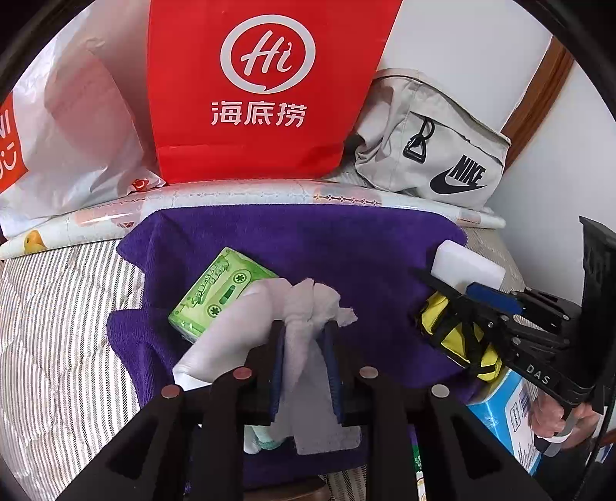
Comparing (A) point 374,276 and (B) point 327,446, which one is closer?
(B) point 327,446

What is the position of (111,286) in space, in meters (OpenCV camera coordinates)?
(-0.173, 0.017, 0.160)

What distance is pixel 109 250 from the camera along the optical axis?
0.577 feet

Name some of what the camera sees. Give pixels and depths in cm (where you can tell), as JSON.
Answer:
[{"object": "bed", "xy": [58, 328]}, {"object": "red paper bag", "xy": [266, 89], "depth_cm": 17.5}, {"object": "purple towel", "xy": [308, 239], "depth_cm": 22.3}, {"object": "white glove", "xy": [304, 308], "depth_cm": 12.6}, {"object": "green tissue pack", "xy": [220, 293], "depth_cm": 15.4}]

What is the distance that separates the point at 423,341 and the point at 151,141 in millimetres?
355

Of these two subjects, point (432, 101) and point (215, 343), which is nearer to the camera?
point (215, 343)

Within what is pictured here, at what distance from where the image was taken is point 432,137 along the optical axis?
24.5cm

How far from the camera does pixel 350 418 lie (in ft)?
0.202

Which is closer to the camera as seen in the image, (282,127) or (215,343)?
(215,343)

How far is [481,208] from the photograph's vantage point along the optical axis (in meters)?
0.350

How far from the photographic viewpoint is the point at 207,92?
16.1 cm

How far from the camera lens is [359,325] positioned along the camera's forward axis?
7.60 inches

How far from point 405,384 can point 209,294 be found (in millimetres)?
170

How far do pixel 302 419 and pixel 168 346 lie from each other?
9.3cm

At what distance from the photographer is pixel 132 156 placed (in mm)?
186

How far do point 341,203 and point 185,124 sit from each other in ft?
0.595

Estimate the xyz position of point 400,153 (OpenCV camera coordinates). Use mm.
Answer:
(124, -147, 262)

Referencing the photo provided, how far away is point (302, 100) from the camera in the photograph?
193 millimetres
